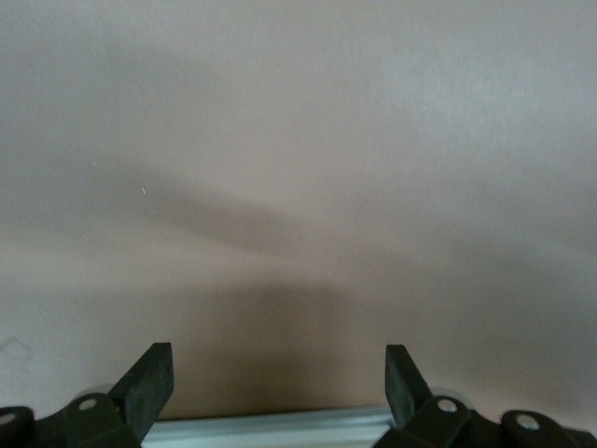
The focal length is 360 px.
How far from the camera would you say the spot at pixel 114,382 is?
approx. 31.4cm
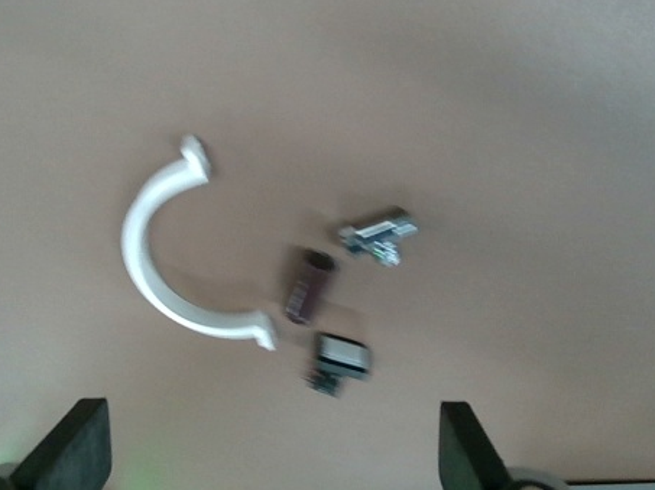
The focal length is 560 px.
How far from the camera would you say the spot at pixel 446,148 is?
approx. 44.2cm
